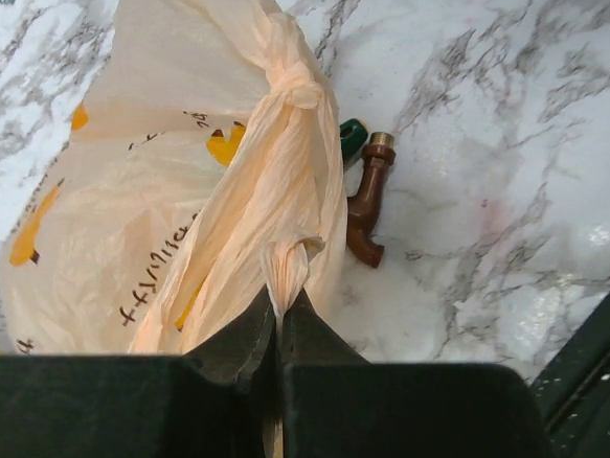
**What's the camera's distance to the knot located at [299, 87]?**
19.3cm

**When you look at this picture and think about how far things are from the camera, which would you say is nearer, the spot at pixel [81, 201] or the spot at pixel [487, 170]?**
the spot at pixel [81, 201]

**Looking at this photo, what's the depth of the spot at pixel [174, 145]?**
23.3cm

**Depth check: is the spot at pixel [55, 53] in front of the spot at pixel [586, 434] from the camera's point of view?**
no

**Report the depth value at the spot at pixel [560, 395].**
28.8cm

